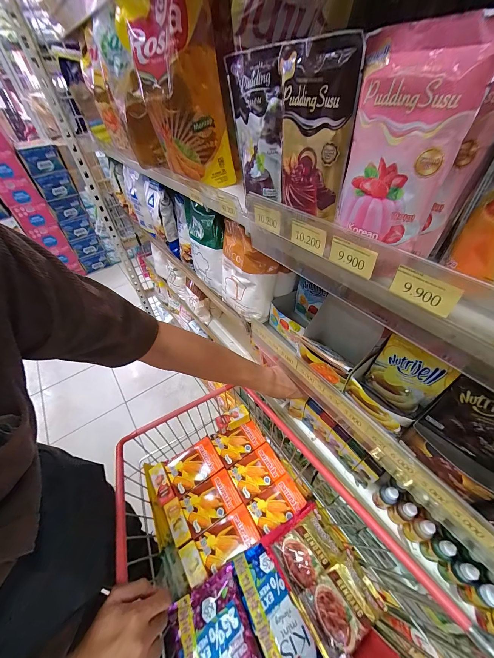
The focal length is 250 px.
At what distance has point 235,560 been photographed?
51.7 cm

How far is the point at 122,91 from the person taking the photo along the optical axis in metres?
0.494

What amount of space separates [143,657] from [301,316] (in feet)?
1.815

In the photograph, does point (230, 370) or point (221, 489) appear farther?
point (221, 489)

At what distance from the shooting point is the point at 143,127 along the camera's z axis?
49.9 cm

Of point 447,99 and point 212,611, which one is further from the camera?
point 212,611

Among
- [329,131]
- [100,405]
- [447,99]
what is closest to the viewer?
[447,99]

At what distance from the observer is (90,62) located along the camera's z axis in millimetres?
672

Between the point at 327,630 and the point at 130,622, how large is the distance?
1.076 ft

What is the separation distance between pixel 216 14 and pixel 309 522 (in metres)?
0.935

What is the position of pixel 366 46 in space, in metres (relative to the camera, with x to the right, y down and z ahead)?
(0.086, -0.202, 0.180)

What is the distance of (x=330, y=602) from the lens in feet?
1.437

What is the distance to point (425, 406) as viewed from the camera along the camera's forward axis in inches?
15.25

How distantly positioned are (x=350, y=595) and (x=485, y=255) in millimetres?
588

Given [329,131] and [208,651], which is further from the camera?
[208,651]

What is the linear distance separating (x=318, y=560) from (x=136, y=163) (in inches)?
40.68

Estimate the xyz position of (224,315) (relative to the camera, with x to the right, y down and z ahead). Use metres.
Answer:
(-0.081, -0.048, 0.928)

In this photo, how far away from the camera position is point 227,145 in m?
0.459

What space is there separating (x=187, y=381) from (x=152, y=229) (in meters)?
0.996

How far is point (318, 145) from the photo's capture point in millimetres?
234

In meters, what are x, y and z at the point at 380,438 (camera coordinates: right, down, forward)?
(0.196, 0.161, 0.369)

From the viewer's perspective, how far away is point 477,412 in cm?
34.2

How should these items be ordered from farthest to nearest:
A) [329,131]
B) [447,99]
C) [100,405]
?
[100,405] → [329,131] → [447,99]
